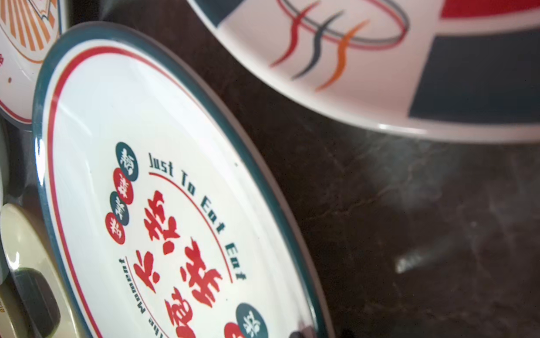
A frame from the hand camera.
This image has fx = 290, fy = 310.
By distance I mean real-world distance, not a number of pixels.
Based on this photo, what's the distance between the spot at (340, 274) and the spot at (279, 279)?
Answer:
2.0 cm.
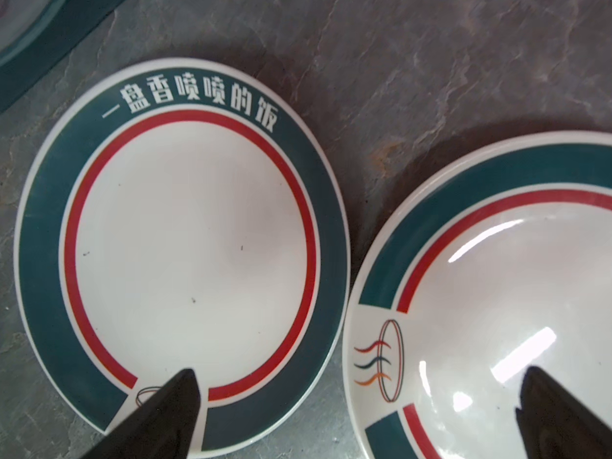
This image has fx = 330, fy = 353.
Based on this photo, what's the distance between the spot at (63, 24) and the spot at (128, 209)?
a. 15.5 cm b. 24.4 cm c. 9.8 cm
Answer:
c
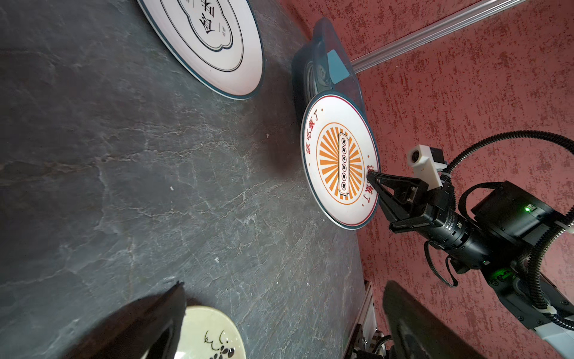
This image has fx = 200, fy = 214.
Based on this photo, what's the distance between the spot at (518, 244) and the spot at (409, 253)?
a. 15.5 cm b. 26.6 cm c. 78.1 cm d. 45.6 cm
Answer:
d
